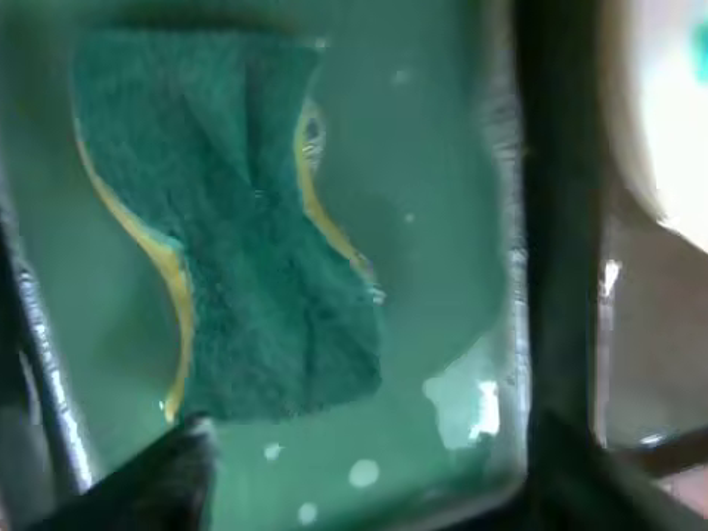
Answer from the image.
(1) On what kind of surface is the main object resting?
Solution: A wet, greenish basin-like surface
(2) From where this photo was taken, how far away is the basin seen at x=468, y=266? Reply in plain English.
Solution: Somewhere near 19.2cm.
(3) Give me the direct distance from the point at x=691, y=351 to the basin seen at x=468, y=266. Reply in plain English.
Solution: Roughly 14.9cm.
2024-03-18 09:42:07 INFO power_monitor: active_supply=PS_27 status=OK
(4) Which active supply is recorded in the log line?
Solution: The active supply recorded in the log line is PS_27.
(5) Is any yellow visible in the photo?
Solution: Yes, yellow is visible in the photo.
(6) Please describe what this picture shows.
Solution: A dark green and yellow sponge with curved sides lies in a wet, greenish basin-like area, with dark blurred shapes at the lower edges of the view.
